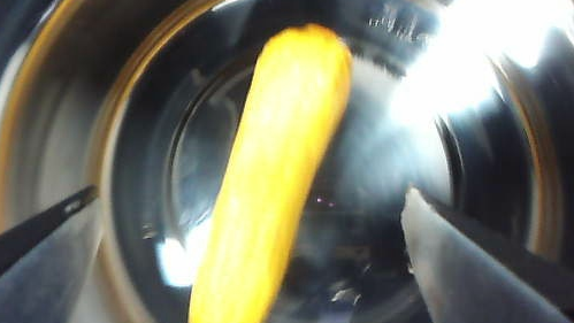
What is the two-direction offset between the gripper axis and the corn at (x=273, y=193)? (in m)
right: 0.008; down: 0.029
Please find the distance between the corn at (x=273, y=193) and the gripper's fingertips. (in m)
0.058
